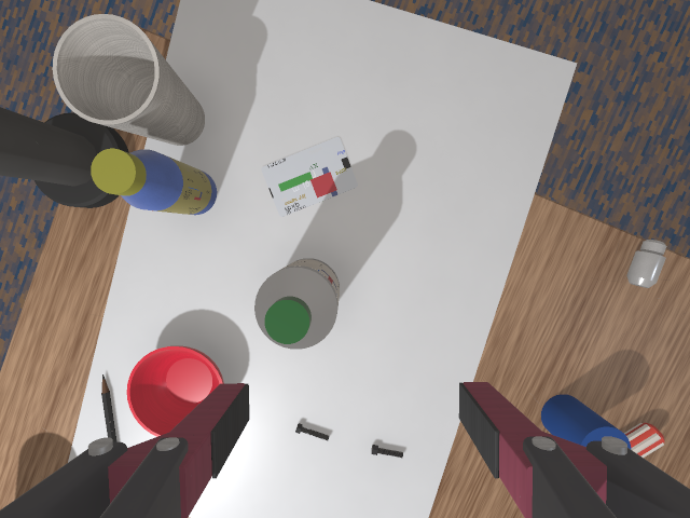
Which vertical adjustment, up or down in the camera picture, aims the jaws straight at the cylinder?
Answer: down
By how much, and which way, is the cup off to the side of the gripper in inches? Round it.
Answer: left by 8
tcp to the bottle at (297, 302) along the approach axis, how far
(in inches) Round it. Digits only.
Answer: 5
